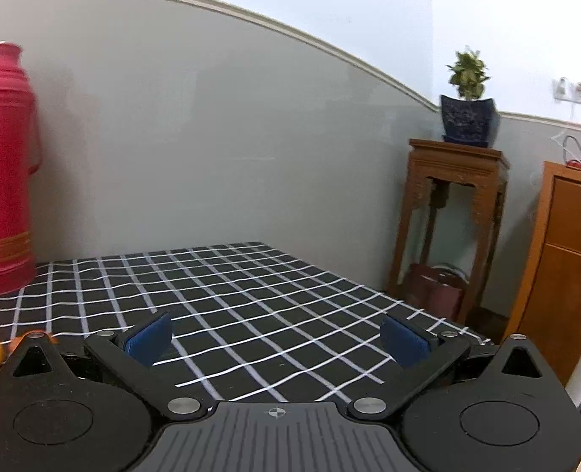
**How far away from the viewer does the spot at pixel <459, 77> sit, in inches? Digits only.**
36.1

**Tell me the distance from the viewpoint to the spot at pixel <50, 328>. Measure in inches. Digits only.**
11.0

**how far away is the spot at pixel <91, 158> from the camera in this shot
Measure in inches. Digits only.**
19.4

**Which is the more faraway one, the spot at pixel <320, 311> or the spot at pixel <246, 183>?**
spot at pixel <246, 183>

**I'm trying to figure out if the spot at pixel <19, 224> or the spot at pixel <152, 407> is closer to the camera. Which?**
spot at pixel <152, 407>

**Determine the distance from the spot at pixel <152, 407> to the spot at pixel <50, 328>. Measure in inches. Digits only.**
13.4

